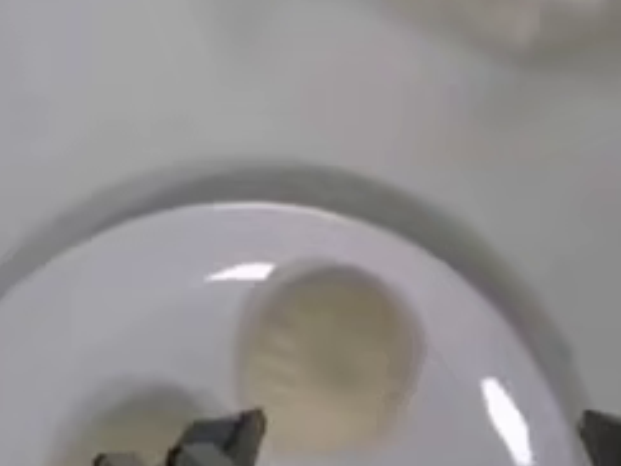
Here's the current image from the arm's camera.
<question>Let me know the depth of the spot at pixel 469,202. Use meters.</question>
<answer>0.393 meters.</answer>
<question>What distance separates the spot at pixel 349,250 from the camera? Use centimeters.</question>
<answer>37.6 centimeters.</answer>
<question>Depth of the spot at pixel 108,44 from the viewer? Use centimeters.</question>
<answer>39.2 centimeters.</answer>
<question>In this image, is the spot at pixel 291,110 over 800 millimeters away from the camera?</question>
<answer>No.</answer>
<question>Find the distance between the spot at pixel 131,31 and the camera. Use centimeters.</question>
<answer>39.3 centimeters.</answer>
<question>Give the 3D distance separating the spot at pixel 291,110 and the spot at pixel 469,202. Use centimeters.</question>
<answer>9.5 centimeters.</answer>
